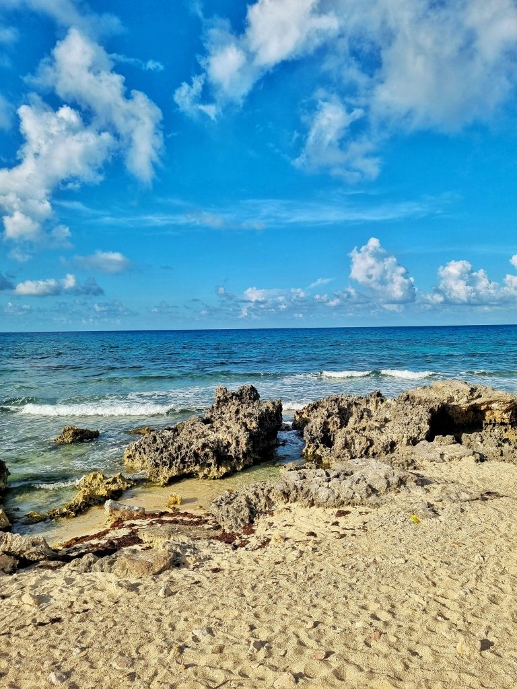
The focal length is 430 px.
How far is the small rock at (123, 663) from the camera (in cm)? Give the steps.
Opposite edges: (111, 663), (133, 663)
True size ≈ 24.2 cm
Size in pixels = 133 - 111 = 22 px
Depth = focal length × true size / size in pixels = 430 × 24.2 / 22 = 473.0 cm
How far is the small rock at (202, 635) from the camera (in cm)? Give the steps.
Opposite edges: (192, 634), (213, 634)
True size ≈ 25.5 cm
Size in pixels = 213 - 192 = 21 px
Depth = focal length × true size / size in pixels = 430 × 25.5 / 21 = 522.1 cm
